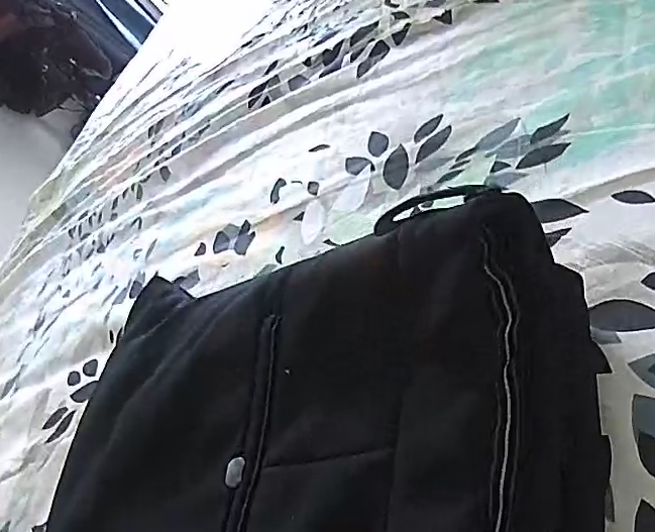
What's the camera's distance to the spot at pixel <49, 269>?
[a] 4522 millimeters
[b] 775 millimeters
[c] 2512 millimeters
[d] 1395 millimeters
[b]
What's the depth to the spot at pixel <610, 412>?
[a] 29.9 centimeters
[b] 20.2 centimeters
[b]
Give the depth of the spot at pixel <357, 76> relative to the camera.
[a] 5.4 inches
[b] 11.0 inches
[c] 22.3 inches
[c]
